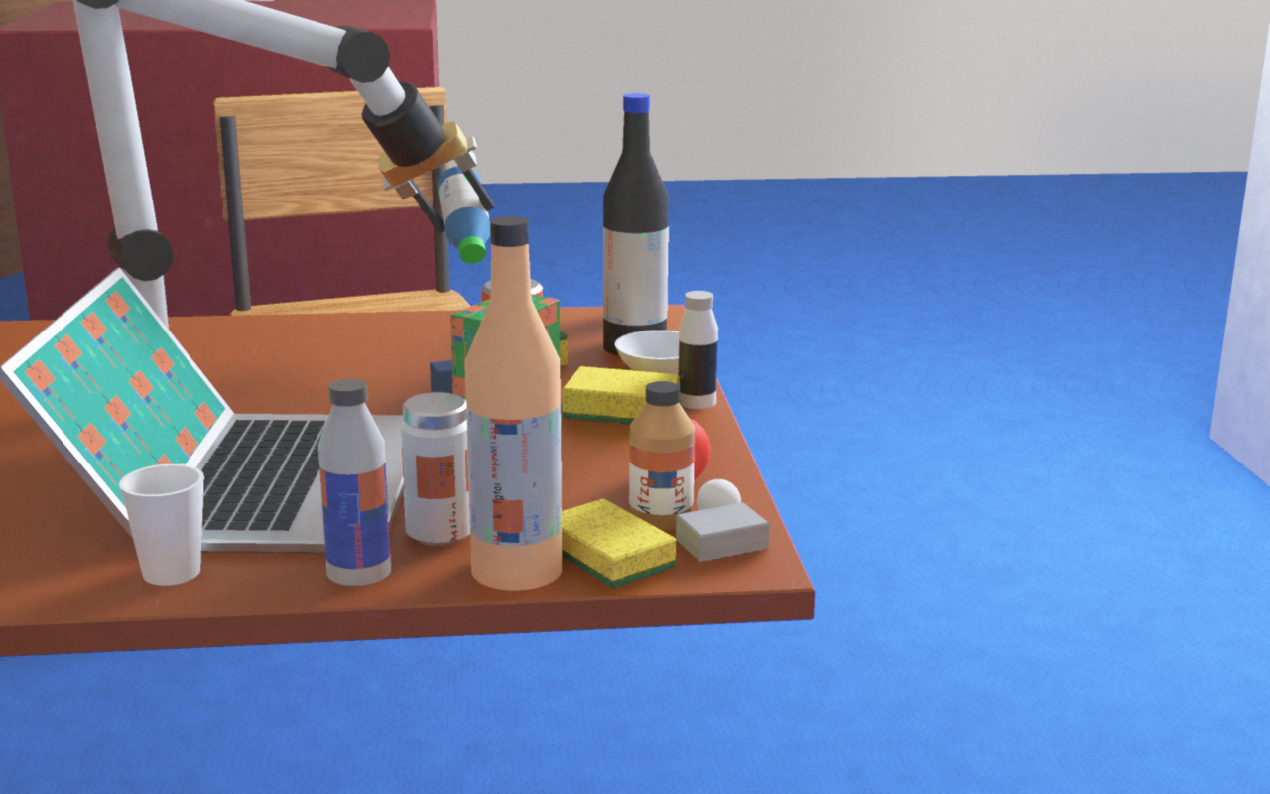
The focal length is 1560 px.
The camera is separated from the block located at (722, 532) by 1.3 metres.
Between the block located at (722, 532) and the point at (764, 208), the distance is 4.4 metres.
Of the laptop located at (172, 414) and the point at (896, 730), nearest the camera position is the laptop located at (172, 414).
